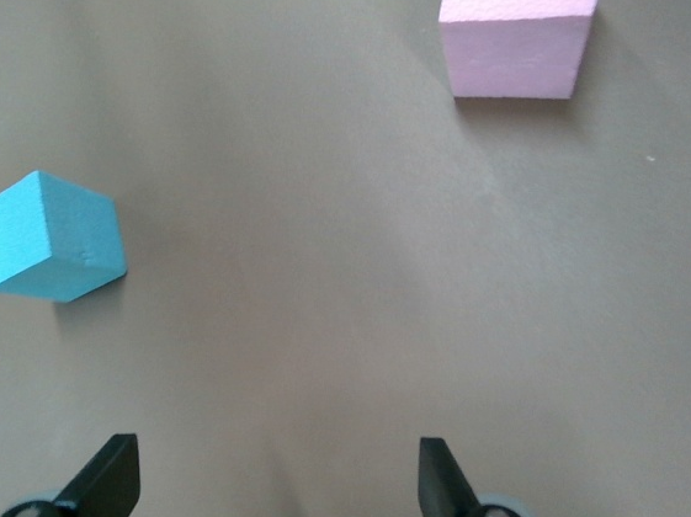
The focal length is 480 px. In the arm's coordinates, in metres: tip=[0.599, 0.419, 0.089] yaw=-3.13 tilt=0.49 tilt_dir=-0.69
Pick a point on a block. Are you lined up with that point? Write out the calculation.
Block: at (49, 244)
Spot straight below the gripper: (363, 418)
Offset right in the picture ≈ -0.173 m
Offset up in the picture ≈ 0.102 m
Picture right, in the arm's axes = (cos(yaw), sin(yaw)) = (cos(-3.13), sin(-3.13)) = (-1.000, -0.012)
Picture up, in the arm's axes = (-sin(yaw), cos(yaw)) = (0.012, -1.000)
Move = offset right × picture right + offset up × picture up = -0.173 × (-1.000, -0.012) + 0.102 × (0.012, -1.000) = (0.174, -0.100) m
Target = tip + move = (0.599, 0.419) + (0.174, -0.100) = (0.773, 0.319) m
Distance to move = √(0.174² + (-0.100)²) = 0.201 m
Lined up (within 0.02 m)? 0.201 ≥ 0.02, so no
